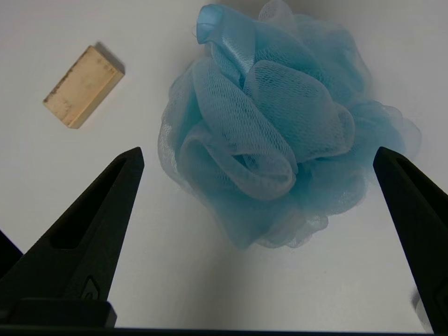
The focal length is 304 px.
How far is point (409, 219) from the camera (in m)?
0.092
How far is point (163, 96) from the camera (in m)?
0.250
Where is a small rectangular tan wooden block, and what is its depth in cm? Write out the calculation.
Position in the image: (83, 86)
Endpoints: (57, 117), (112, 53)
Size in the image = √((112 - 57)² + (117 - 53)²) = 84 px
Actual size ≈ 6.8 cm
Distance from the camera = focal length × actual size / size in the image = 304 × 6.8 / 84 = 24.6 cm
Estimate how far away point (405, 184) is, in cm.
9.5
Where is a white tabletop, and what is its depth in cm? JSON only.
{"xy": [1, 57], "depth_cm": 25.1}
